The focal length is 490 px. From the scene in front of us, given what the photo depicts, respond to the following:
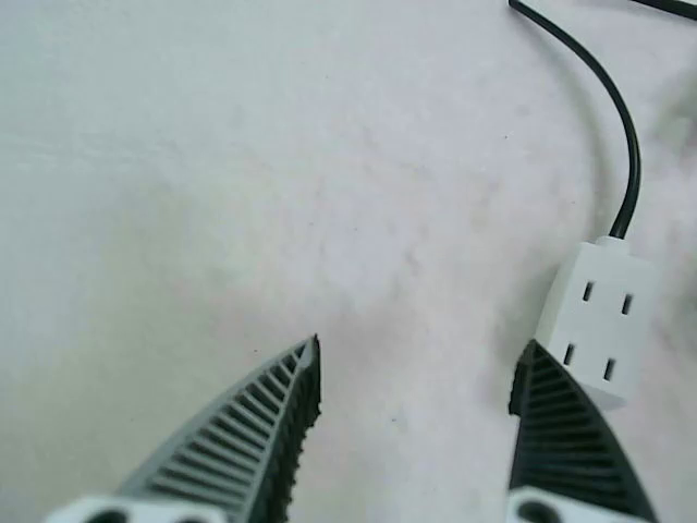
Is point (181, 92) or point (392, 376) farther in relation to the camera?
point (181, 92)

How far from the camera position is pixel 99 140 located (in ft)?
0.761

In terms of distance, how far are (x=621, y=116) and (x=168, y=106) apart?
193mm

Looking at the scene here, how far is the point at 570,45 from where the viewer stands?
0.200m

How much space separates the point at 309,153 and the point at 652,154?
0.438 ft

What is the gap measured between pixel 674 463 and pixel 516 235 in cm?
8.8

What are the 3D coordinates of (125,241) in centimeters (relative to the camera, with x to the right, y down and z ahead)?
(-9.5, -1.0, 21.1)

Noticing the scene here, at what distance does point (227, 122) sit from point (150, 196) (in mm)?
47

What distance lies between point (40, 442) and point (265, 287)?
10.3cm

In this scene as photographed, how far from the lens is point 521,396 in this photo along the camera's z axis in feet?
0.375

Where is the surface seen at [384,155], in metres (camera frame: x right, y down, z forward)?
(0.015, -0.045, 0.204)

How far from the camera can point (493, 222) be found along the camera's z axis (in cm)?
18.7

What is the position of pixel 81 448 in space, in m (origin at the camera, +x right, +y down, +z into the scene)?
(-0.100, 0.069, 0.183)

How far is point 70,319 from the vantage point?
20.3cm

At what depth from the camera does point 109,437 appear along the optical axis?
0.601 feet

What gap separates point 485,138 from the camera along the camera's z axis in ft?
0.654

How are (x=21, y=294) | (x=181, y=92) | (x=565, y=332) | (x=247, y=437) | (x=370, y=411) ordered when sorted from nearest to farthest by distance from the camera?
(x=247, y=437) < (x=565, y=332) < (x=370, y=411) < (x=21, y=294) < (x=181, y=92)

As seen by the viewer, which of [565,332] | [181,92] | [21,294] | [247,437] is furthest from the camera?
[181,92]

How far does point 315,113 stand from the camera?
21.7 cm

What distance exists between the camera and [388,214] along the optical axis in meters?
0.195

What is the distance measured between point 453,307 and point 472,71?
104 mm

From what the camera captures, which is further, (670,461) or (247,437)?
(670,461)

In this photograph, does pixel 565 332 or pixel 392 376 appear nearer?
pixel 565 332
